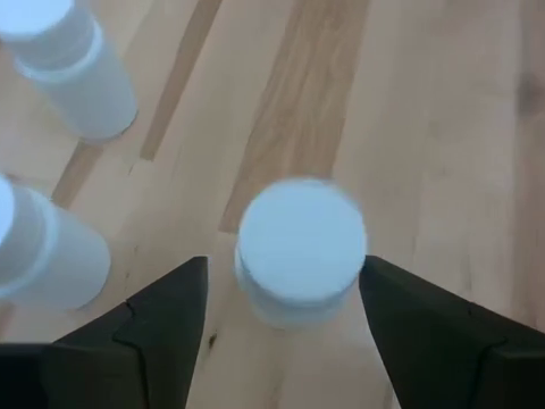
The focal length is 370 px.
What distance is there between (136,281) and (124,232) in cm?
2.5

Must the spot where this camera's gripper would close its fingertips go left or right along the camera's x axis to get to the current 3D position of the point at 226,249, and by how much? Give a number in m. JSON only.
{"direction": "left", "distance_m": 0.025}

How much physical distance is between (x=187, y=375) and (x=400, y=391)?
0.049 metres

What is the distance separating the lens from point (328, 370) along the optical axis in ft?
0.505

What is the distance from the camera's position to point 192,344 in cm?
8.6

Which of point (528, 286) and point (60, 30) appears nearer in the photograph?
point (60, 30)

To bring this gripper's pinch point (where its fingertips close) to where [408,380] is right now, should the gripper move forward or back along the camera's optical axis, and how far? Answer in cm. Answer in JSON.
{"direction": "back", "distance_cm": 2.8}

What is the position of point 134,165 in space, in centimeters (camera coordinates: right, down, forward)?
(-7.1, -2.0, 18.6)

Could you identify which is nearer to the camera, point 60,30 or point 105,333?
point 105,333

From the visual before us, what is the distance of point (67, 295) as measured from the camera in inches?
5.64

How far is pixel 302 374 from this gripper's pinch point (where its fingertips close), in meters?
0.068

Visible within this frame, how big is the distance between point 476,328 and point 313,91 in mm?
165

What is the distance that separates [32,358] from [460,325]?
6.5 cm

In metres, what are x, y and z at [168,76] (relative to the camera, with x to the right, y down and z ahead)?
(-0.060, -0.073, 0.208)

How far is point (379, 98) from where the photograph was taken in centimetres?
20.6

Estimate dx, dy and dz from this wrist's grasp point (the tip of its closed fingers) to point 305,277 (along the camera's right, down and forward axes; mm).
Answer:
(5, 0, -11)

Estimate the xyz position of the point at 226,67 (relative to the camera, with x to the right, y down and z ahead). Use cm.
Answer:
(-2.7, -7.9, 21.1)

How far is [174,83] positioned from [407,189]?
0.138 meters

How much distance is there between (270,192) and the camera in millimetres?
109

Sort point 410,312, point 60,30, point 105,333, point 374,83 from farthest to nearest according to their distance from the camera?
point 374,83 > point 60,30 > point 410,312 > point 105,333

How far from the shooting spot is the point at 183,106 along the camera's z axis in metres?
0.201

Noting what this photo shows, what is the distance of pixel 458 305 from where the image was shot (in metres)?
0.075

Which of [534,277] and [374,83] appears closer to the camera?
[534,277]

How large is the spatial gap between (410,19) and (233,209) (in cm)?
16.0

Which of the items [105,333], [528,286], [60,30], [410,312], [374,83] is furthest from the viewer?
[374,83]

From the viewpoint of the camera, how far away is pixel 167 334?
0.227 ft

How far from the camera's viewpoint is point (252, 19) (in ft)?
0.740
